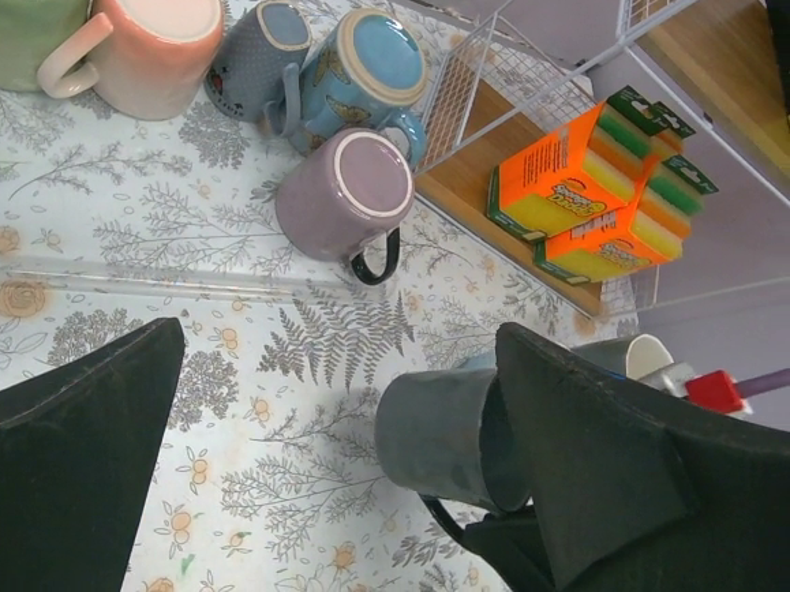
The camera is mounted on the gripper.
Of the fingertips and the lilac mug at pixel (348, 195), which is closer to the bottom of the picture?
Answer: the fingertips
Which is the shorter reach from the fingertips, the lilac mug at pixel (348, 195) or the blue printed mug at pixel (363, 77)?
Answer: the lilac mug
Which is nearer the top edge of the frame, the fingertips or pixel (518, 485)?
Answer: the fingertips
